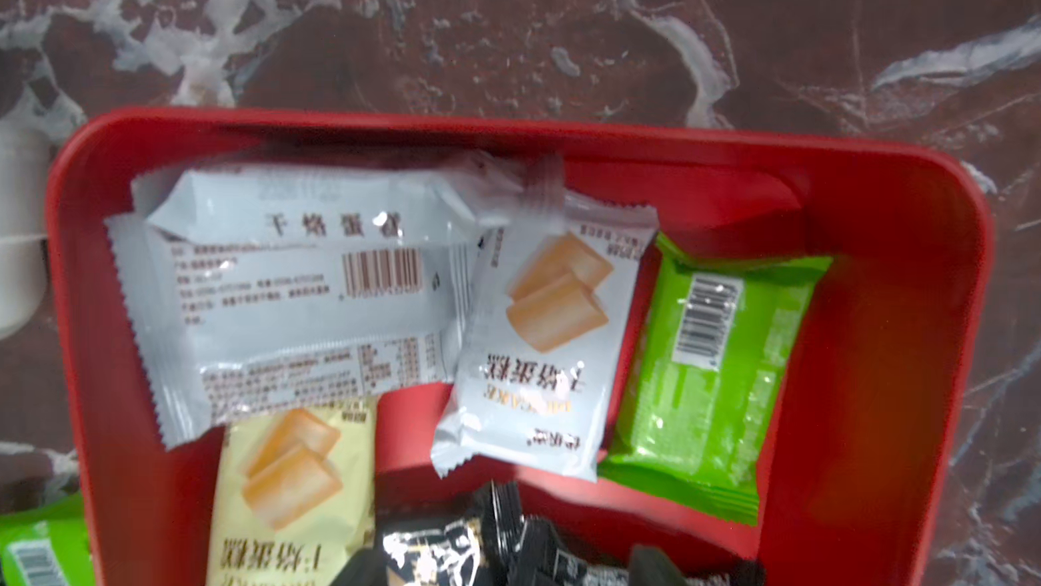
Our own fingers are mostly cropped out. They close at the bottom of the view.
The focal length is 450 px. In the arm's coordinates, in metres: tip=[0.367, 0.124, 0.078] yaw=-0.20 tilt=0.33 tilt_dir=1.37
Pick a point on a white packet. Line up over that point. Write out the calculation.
White packet: at (553, 280)
Going straight down, the gripper lands at: (507, 464)
Error right in the picture: about 0.013 m
Error up in the picture: about 0.055 m
Picture right, in the arm's axes = (cos(yaw), sin(yaw)) = (cos(-0.20), sin(-0.20)) = (0.980, -0.199)
Picture up, in the arm's axes = (-sin(yaw), cos(yaw)) = (0.199, 0.980)
Move = error right * picture right + error up * picture up = 0.013 * (0.980, -0.199) + 0.055 * (0.199, 0.980) = (0.024, 0.051) m
Target = tip + move = (0.367, 0.124) + (0.024, 0.051) = (0.391, 0.175) m
Length of the move = sqrt(0.024^2 + 0.051^2) = 0.056 m
Already lined up (within 0.02 m)? 0.056 >= 0.02, so no
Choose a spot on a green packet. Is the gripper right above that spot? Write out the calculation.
Green packet: at (727, 311)
Going straight down, the gripper lands at: (507, 464)
Error right in the picture: about 0.065 m
Error up in the picture: about 0.047 m
Picture right, in the arm's axes = (cos(yaw), sin(yaw)) = (cos(-0.20), sin(-0.20)) = (0.980, -0.199)
Picture up, in the arm's axes = (-sin(yaw), cos(yaw)) = (0.199, 0.980)
Move = error right * picture right + error up * picture up = 0.065 * (0.980, -0.199) + 0.047 * (0.199, 0.980) = (0.073, 0.033) m
Target = tip + move = (0.367, 0.124) + (0.073, 0.033) = (0.440, 0.157) m
Length of the move = sqrt(0.073^2 + 0.033^2) = 0.080 m
Lined up (within 0.02 m)? 0.080 >= 0.02, so no
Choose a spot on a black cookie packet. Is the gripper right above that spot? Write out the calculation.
Black cookie packet: at (447, 556)
Going straight down, the gripper lands at: (507, 464)
Error right in the picture: about -0.020 m
Error up in the picture: about -0.029 m
Picture right, in the arm's axes = (cos(yaw), sin(yaw)) = (cos(-0.20), sin(-0.20)) = (0.980, -0.199)
Picture up, in the arm's axes = (-sin(yaw), cos(yaw)) = (0.199, 0.980)
Move = error right * picture right + error up * picture up = -0.020 * (0.980, -0.199) + (-0.029) * (0.199, 0.980) = (-0.025, -0.024) m
Target = tip + move = (0.367, 0.124) + (-0.025, -0.024) = (0.342, 0.100) m
Length of the move = sqrt((-0.025)^2 + (-0.024)^2) = 0.035 m
Lined up (within 0.02 m)? 0.035 >= 0.02, so no
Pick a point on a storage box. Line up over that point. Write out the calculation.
Storage box: at (883, 205)
Going straight down, the gripper lands at: (507, 464)
Error right in the picture: about 0.088 m
Error up in the picture: about 0.073 m
Picture right, in the arm's axes = (cos(yaw), sin(yaw)) = (cos(-0.20), sin(-0.20)) = (0.980, -0.199)
Picture up, in the arm's axes = (-sin(yaw), cos(yaw)) = (0.199, 0.980)
Move = error right * picture right + error up * picture up = 0.088 * (0.980, -0.199) + 0.073 * (0.199, 0.980) = (0.101, 0.054) m
Target = tip + move = (0.367, 0.124) + (0.101, 0.054) = (0.468, 0.178) m
Length of the move = sqrt(0.101^2 + 0.054^2) = 0.115 m
Already lined up (within 0.02 m)? 0.115 >= 0.02, so no
